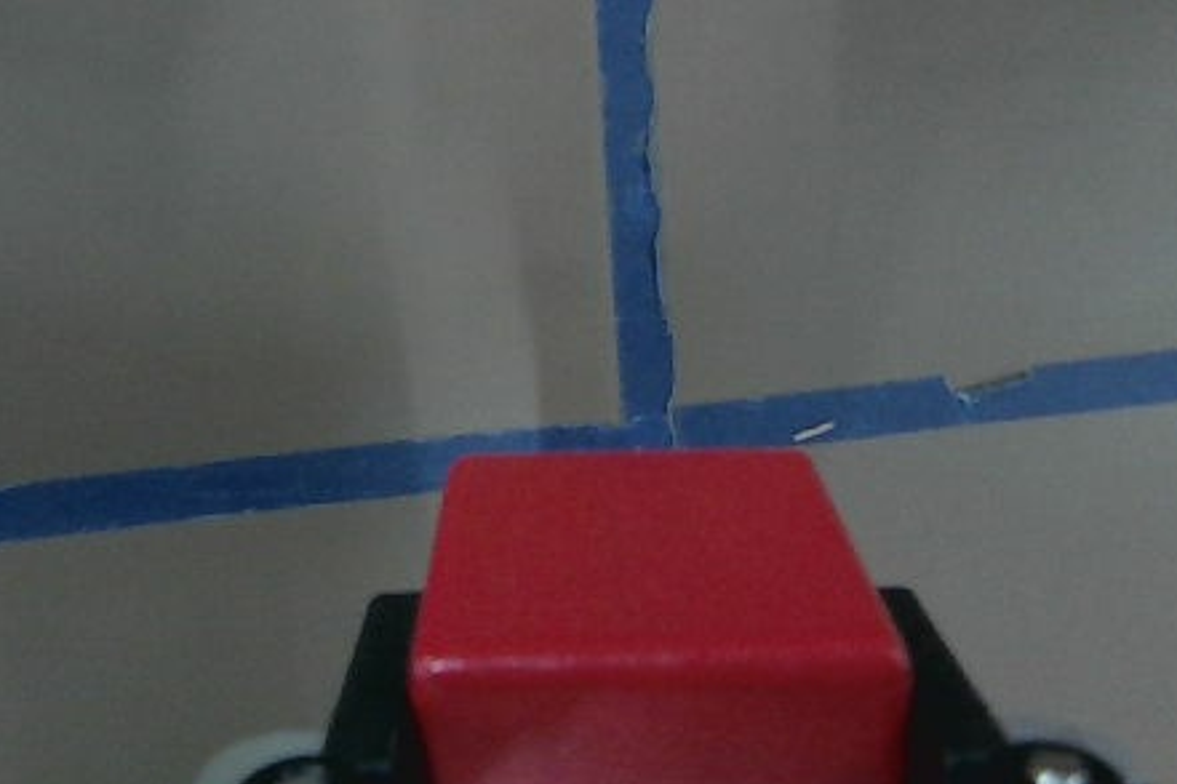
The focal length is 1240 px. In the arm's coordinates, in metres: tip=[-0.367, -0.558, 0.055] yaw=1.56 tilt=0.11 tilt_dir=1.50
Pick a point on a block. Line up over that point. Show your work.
Block: pixel (652, 614)
Going straight down, the gripper lands at: (636, 659)
Error right in the picture ≈ -0.002 m
Error up in the picture ≈ 0.016 m
Picture right, in the arm's axes = (cos(yaw), sin(yaw)) = (cos(1.56), sin(1.56)) = (0.011, 1.000)
Picture up, in the arm's axes = (-sin(yaw), cos(yaw)) = (-1.000, 0.011)
Move = error right * picture right + error up * picture up = -0.002 * (0.011, 1.000) + 0.016 * (-1.000, 0.011) = (-0.016, -0.002) m
Goal = tip + move = (-0.367, -0.558) + (-0.016, -0.002) = (-0.383, -0.560) m
Distance to move = sqrt((-0.016)^2 + (-0.002)^2) = 0.016 m
Already lined up (within 0.02 m)? 0.016 < 0.02, so yes
